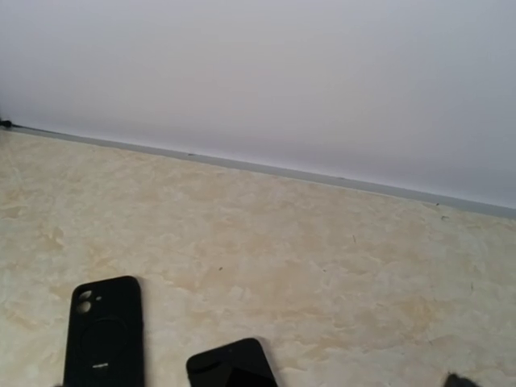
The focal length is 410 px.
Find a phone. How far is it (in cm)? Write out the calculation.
Position in the image: (237, 364)
Edges: (187, 362), (268, 362)
Size in pixels = 268 - 187 = 81 px
Physical size ~ 7.2 cm
Depth = focal length * physical size / size in pixels = 410 * 7.2 / 81 = 36.4 cm
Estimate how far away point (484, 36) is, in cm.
39.1
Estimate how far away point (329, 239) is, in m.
0.47
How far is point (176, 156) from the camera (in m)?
0.65
